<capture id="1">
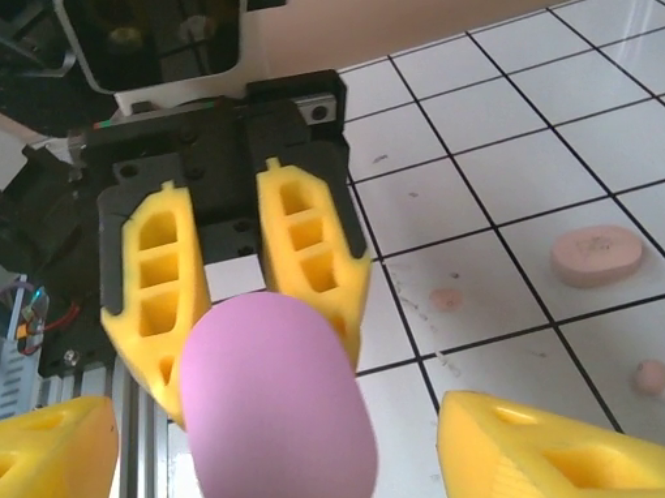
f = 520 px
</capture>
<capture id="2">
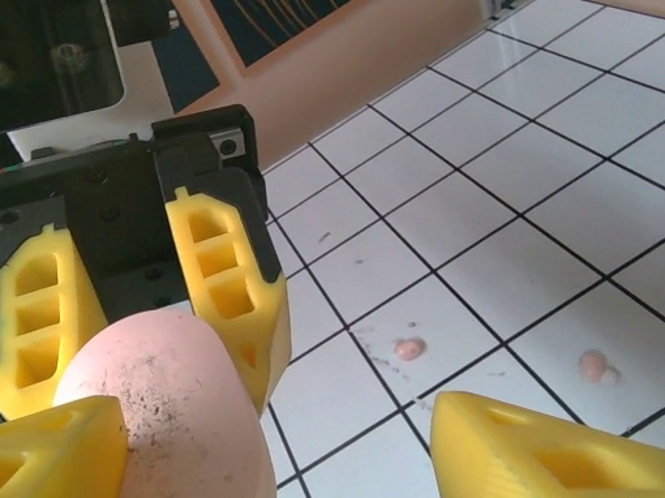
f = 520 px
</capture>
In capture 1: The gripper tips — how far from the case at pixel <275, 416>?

0.017 metres.

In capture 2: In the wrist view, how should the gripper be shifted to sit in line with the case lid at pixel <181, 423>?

Left 0.018 metres / down 0.002 metres.

